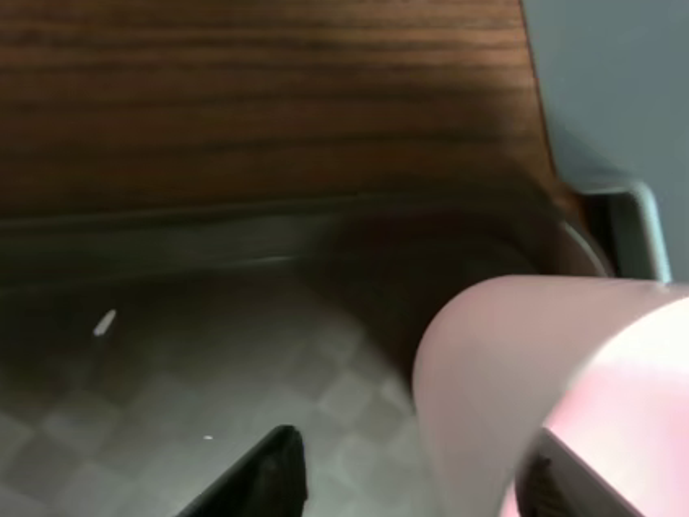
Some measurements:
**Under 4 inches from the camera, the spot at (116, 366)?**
no

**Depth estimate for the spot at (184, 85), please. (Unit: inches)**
About 5.4 inches from the camera.

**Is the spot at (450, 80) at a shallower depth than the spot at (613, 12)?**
no

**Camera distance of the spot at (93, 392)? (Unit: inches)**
Roughly 5.1 inches from the viewpoint.

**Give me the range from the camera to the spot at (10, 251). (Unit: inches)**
Looks like 4.9 inches.

